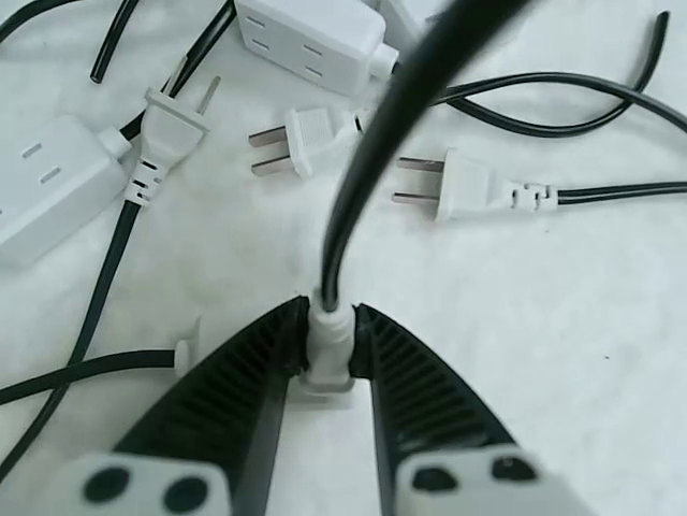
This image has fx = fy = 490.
The white plug at (330,348) is how far from the camera?
A: 0.19 m
B: 0.12 m
B

What's the depth to the loose plug at (462,186)?
A: 0.16 m
B: 0.25 m
A

From the camera's point of view, which is nearer: the surface at (224,332) or the surface at (88,33)?
A: the surface at (224,332)
B: the surface at (88,33)
A

what is distance of the surface at (402,260) to the camera
A: 0.10 m
B: 0.16 m
B

